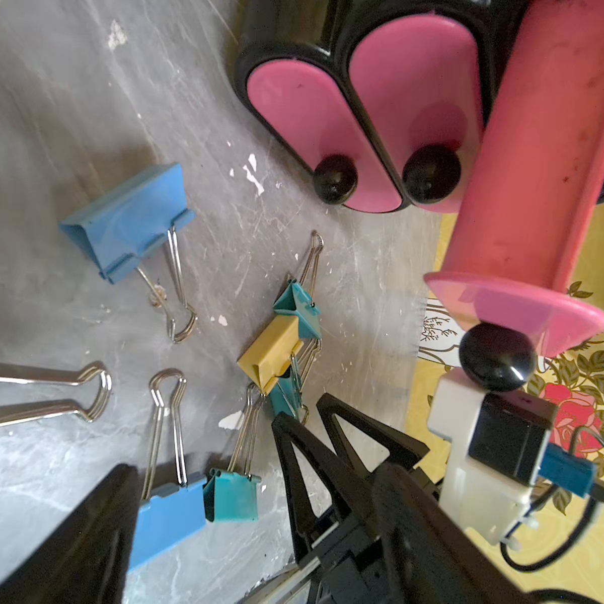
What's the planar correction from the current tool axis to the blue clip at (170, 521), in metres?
0.040 m left, 0.082 m down.
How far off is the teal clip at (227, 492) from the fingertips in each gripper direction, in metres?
0.015 m left, 0.108 m down, 0.072 m forward.
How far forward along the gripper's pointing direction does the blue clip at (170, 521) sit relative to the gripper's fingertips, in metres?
0.039 m.
